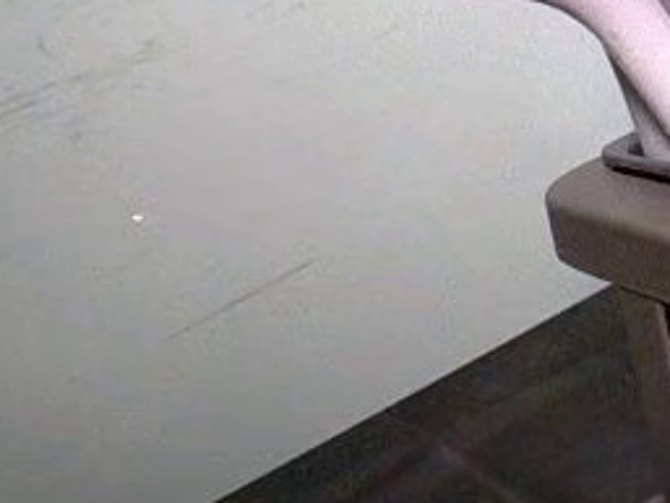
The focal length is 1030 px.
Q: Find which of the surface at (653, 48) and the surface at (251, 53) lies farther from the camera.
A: The surface at (251, 53).
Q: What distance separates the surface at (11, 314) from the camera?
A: 26 inches.
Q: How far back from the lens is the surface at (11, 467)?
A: 27 inches.
